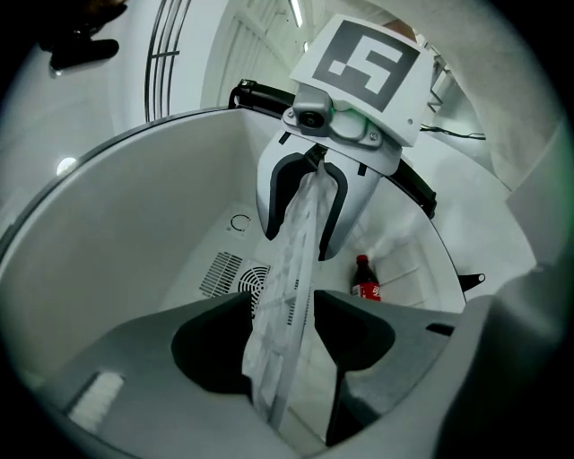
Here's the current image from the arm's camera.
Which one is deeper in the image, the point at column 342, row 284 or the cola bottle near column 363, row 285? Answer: point at column 342, row 284
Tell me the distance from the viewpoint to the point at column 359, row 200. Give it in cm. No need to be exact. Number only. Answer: 12
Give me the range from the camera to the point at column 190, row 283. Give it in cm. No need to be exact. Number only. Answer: 19
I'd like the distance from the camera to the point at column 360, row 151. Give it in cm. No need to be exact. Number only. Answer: 10
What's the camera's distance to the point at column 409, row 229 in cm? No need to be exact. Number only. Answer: 23
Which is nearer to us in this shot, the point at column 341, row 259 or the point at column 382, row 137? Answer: point at column 382, row 137
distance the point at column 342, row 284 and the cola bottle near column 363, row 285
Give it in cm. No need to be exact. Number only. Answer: 5
